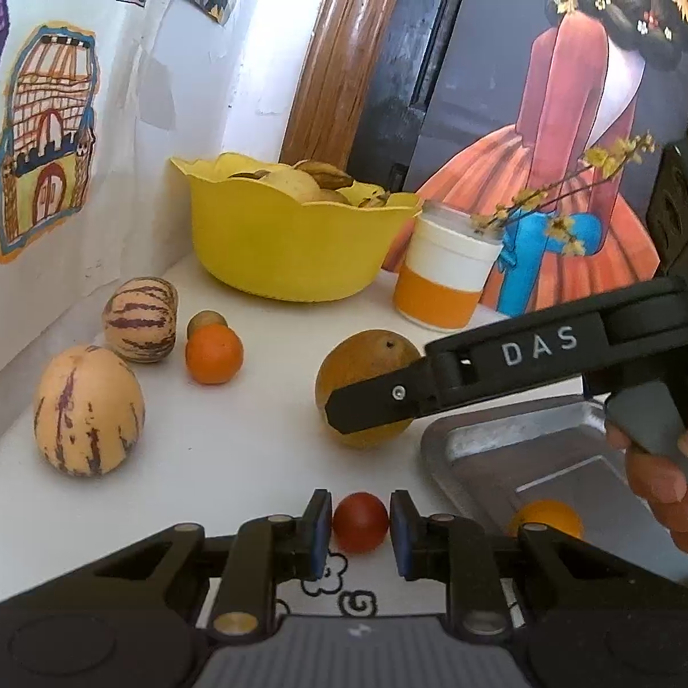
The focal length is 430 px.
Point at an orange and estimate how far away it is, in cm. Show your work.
Location: (215, 348)
Edge pixels: (214, 323), (214, 384)
Apparent span = 384 - 323 = 61 px
Actual span ≈ 3.3 cm
Distance = focal length × actual span / apparent span = 430 × 3.3 / 61 = 23.3 cm
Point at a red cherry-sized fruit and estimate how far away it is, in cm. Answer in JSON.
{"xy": [361, 518], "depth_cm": 15.1}
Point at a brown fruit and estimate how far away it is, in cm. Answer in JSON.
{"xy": [371, 353], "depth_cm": 17.8}
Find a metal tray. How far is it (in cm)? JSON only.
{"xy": [495, 461], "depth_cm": 23.8}
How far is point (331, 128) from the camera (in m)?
0.39
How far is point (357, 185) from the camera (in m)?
0.40
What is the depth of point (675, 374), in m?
0.13
